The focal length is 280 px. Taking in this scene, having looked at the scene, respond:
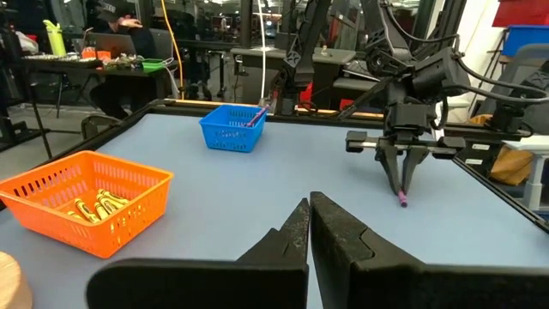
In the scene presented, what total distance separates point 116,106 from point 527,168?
9.509ft

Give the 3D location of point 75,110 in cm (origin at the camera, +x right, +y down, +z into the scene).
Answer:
(-239.1, -56.0, 327.0)

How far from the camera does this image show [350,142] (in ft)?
1.545

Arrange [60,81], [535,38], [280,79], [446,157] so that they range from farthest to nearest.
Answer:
[60,81] → [535,38] → [280,79] → [446,157]

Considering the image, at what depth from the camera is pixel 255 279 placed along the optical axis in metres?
0.035

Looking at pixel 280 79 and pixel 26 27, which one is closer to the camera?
pixel 280 79

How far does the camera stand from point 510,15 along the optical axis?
2.040 meters

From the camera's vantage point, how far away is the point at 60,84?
10.555ft

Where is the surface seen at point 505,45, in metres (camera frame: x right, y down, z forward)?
(1.650, -0.803, 1.981)

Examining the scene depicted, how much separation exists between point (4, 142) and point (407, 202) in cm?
315.2

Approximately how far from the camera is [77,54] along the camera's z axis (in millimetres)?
2041

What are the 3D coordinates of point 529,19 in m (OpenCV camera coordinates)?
(1.725, -0.942, 1.881)

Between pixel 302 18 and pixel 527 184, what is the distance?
3.776 feet

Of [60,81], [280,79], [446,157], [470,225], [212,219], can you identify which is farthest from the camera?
[60,81]

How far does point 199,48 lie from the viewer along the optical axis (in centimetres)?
327.6

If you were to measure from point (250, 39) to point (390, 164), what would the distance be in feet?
2.986

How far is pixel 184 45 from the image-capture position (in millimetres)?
3250

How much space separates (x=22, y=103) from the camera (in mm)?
3243

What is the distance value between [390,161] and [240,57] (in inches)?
34.11

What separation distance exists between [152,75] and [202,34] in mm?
1526

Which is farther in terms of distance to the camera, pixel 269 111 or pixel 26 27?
pixel 26 27

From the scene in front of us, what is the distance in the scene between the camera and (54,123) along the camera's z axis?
2860 mm

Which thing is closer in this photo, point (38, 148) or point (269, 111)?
point (269, 111)
